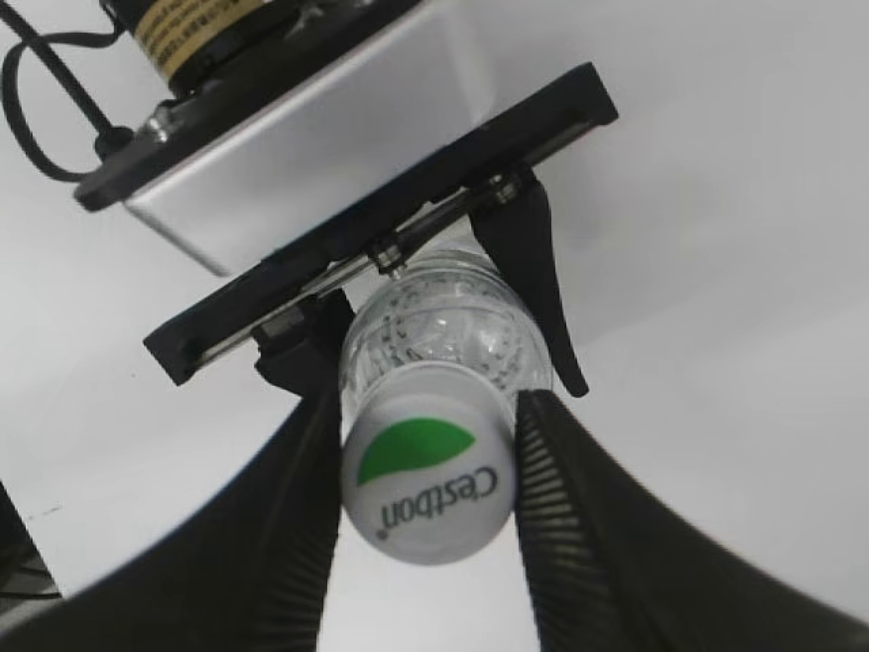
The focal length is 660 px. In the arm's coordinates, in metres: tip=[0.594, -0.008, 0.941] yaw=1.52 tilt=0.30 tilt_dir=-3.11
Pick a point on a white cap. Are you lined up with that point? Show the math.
White cap: pixel (429, 472)
Spot straight below the gripper: (431, 440)
Gap right in the picture ≈ 0.000 m
Gap up in the picture ≈ 0.000 m
Picture right, in the arm's axes = (cos(yaw), sin(yaw)) = (cos(1.52), sin(1.52)) = (0.051, 0.999)
Picture up, in the arm's axes = (-sin(yaw), cos(yaw)) = (-0.999, 0.051)
Move = gap right × picture right + gap up × picture up = 0.000 × (0.051, 0.999) + 0.000 × (-0.999, 0.051) = (0.000, 0.000) m
Goal = tip + move = (0.594, -0.008) + (0.000, 0.000) = (0.594, -0.008) m
Length of the move = √(0.000² + 0.000²) = 0.000 m
Lined up (within 0.02 m)? 0.000 < 0.02, so yes
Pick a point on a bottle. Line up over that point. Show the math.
Bottle: pixel (444, 345)
Spot straight below the gripper: (431, 440)
Gap right in the picture ≈ 0.004 m
Gap up in the picture ≈ 0.009 m
Picture right, in the arm's axes = (cos(yaw), sin(yaw)) = (cos(1.52), sin(1.52)) = (0.051, 0.999)
Picture up, in the arm's axes = (-sin(yaw), cos(yaw)) = (-0.999, 0.051)
Move = gap right × picture right + gap up × picture up = 0.004 × (0.051, 0.999) + 0.009 × (-0.999, 0.051) = (-0.009, 0.004) m
Goal = tip + move = (0.594, -0.008) + (-0.009, 0.004) = (0.585, -0.004) m
Length of the move = √((-0.009)² + 0.004²) = 0.010 m
Lined up before moving (within 0.02 m)? 0.010 < 0.02, so yes
